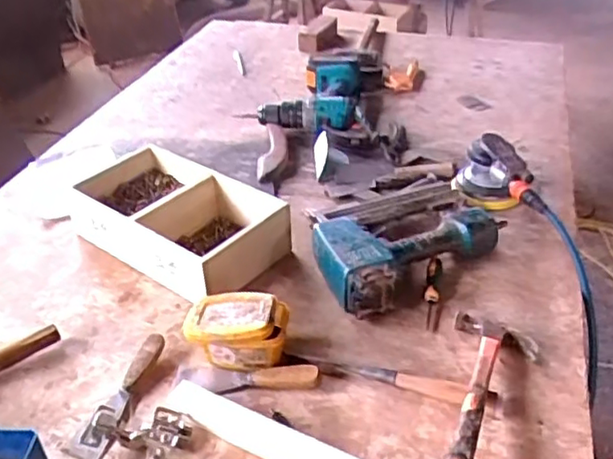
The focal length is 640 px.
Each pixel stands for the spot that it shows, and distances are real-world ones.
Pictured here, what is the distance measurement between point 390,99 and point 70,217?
71.7 centimetres

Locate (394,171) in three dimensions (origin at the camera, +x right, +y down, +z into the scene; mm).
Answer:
(150, -100, 1091)

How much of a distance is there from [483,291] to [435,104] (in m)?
0.630

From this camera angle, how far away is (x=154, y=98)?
4.703 feet

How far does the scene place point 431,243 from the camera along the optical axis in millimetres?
882

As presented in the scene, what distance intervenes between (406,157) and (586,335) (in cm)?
47.8

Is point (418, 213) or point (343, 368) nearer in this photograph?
point (343, 368)

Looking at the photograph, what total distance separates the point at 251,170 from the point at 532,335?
22.62 inches

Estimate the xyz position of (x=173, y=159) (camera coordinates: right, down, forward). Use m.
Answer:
(-0.219, -0.116, 1.046)

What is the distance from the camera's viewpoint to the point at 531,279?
88.0 centimetres

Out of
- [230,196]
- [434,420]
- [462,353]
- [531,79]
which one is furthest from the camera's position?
[531,79]

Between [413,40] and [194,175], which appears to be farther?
[413,40]

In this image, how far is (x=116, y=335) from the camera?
82.1 centimetres

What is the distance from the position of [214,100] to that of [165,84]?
15.8 centimetres

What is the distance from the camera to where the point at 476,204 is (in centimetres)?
99.6

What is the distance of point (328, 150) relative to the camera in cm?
116.4

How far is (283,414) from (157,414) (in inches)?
5.36

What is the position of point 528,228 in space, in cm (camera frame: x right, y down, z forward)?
(33.7, -0.2, 96.8)

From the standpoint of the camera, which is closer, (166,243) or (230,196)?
(166,243)

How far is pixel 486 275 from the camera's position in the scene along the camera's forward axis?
88.5cm

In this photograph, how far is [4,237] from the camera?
1006 millimetres

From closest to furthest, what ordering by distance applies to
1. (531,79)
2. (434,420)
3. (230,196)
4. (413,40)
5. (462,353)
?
(434,420) → (462,353) → (230,196) → (531,79) → (413,40)

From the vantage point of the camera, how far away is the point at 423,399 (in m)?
0.710
